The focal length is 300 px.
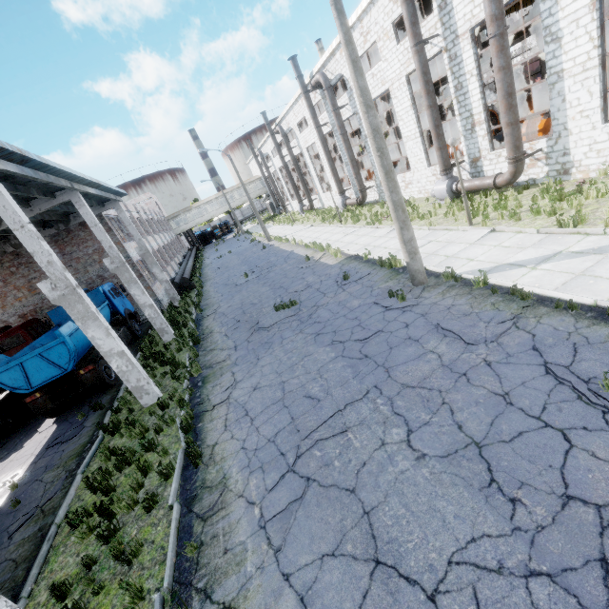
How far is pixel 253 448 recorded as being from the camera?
6.46 metres

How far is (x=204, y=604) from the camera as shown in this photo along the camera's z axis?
13.8ft

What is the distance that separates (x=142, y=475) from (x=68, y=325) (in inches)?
319

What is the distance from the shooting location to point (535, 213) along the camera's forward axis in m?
10.7

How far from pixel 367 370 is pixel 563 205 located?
31.8 ft

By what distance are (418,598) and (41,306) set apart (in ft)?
83.3

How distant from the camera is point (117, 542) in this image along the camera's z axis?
562 centimetres

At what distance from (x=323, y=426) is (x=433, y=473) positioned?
225 centimetres

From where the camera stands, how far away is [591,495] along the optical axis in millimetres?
3543

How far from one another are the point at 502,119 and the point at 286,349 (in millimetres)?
12705

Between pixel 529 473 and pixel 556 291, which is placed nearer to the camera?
pixel 529 473

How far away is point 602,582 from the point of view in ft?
9.66

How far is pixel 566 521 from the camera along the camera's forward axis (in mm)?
3430

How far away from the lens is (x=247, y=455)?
6359 millimetres

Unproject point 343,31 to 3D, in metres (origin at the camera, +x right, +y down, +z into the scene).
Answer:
(0.95, -6.53, 7.29)

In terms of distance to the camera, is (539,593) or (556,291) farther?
(556,291)

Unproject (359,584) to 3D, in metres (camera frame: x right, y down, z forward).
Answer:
(0.67, 3.41, 3.71)

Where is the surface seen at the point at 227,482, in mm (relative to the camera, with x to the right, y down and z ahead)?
(-1493, 3477, 5934)

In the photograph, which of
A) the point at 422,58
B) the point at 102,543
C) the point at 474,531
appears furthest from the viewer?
the point at 422,58

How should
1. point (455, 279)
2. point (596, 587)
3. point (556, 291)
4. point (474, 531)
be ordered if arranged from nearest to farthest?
point (596, 587) → point (474, 531) → point (556, 291) → point (455, 279)

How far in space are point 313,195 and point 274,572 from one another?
127ft

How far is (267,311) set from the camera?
13508 millimetres

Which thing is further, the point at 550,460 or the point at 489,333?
the point at 489,333
